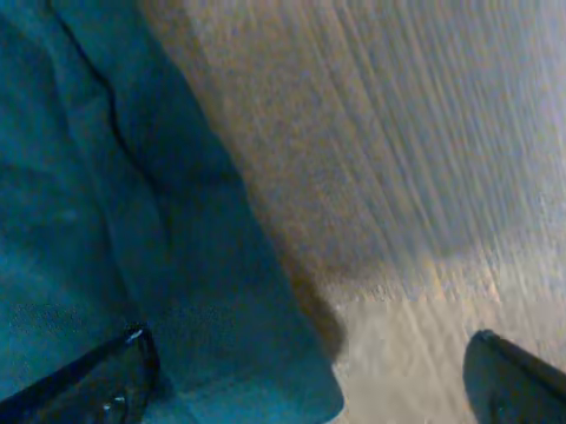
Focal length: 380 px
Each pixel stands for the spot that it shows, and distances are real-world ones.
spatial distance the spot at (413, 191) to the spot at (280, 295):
0.05 m
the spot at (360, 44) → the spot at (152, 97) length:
0.06 m
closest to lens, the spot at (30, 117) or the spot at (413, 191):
the spot at (30, 117)
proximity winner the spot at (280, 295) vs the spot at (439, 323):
the spot at (280, 295)
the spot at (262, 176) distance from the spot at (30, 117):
0.05 m
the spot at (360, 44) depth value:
0.10 m
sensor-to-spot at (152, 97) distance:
0.09 m
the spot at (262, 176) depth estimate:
0.10 m
